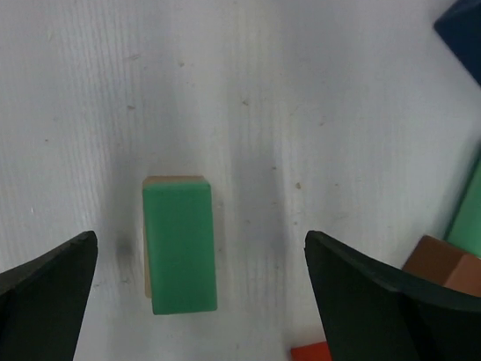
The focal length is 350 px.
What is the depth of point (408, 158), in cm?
17.9
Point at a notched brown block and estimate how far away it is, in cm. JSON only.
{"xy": [437, 262], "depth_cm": 16.7}
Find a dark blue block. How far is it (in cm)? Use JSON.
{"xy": [458, 25], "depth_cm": 15.6}
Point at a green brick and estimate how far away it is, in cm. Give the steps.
Position in the image: (177, 206)
Edge pixels: (175, 180), (184, 312)
Apparent size = sqrt((184 - 175)^2 + (312 - 180)^2) = 132 px
Actual size: about 5.9 cm
Distance from the camera = focal length * actual size / apparent size = 350 * 5.9 / 132 = 15.6 cm
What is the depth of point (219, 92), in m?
0.170
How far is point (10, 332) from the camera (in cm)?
8.1
